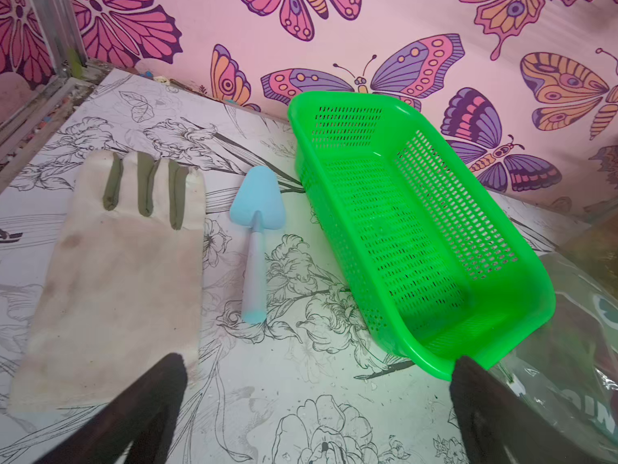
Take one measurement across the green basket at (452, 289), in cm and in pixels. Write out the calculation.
Real size ~ 36.5 cm
Opposite edges: (298, 95), (501, 357)
Size in the image = sqrt((501 - 298)**2 + (357 - 95)**2) = 331 px
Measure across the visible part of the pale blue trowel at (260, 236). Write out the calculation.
Real size ~ 16.7 cm
Opposite edges: (252, 167), (267, 295)
Size in the image = sqrt((267 - 252)**2 + (295 - 167)**2) = 129 px
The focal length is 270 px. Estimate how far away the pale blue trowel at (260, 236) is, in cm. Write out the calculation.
Depth = focal length * real size / size in the image = 270 * 16.7 / 129 = 35.0 cm
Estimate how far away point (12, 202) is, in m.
0.275
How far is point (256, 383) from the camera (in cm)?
26.4
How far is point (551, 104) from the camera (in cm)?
50.5
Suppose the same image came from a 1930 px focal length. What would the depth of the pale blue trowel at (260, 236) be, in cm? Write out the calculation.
Depth = focal length * real size / size in the image = 1930 * 16.7 / 129 = 249.9 cm
